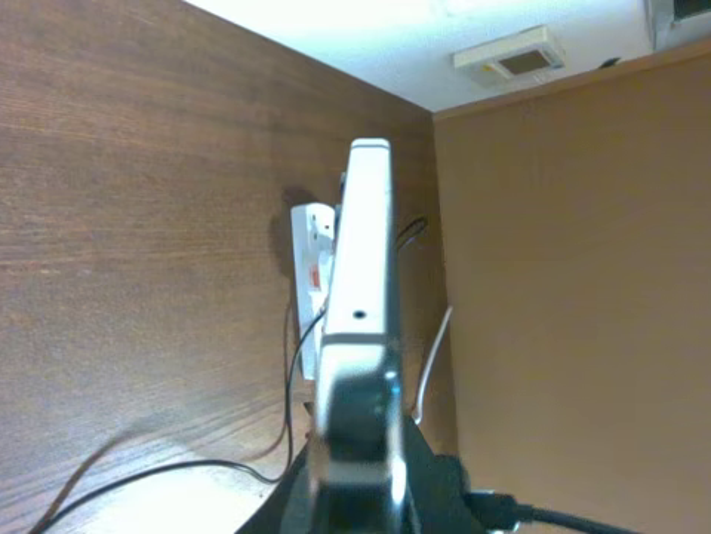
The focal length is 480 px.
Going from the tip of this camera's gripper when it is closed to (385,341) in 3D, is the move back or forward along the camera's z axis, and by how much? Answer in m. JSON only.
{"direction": "back", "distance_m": 0.019}

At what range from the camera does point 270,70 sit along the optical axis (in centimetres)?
56.1

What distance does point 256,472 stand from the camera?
0.506m

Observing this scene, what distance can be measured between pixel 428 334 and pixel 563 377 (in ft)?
0.766

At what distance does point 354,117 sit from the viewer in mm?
697

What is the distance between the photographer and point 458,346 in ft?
2.931

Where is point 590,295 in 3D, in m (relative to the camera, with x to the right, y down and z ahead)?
(0.377, 0.046, 0.753)

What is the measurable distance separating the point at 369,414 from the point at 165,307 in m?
0.403

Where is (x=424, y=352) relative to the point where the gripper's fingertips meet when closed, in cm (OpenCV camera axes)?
(11.6, 11.2, 72.7)

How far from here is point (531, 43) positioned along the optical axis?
23.56 inches

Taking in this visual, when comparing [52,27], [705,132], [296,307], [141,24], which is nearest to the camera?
[52,27]

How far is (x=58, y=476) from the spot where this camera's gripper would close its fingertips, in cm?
35.9

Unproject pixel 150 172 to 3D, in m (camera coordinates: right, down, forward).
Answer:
(-0.180, -0.083, 0.430)

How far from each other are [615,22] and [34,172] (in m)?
0.662

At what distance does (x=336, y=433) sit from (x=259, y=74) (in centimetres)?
54.6

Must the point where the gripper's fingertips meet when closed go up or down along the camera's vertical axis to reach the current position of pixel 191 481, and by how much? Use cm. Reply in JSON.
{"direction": "down", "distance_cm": 16.1}

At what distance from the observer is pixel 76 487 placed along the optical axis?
36.3cm

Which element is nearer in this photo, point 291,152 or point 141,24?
point 141,24

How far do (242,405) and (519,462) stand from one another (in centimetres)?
56.6

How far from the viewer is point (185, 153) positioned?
0.461 m

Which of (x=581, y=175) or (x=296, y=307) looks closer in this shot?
(x=296, y=307)

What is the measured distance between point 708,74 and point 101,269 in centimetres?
81.5

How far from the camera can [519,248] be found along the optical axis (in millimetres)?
823

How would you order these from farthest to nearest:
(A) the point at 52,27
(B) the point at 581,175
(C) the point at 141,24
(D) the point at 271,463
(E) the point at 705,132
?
(B) the point at 581,175, (E) the point at 705,132, (D) the point at 271,463, (C) the point at 141,24, (A) the point at 52,27

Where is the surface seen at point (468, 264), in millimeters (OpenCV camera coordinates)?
(209, -4, 876)

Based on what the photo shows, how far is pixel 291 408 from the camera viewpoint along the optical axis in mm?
553

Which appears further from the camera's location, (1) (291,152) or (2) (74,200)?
(1) (291,152)
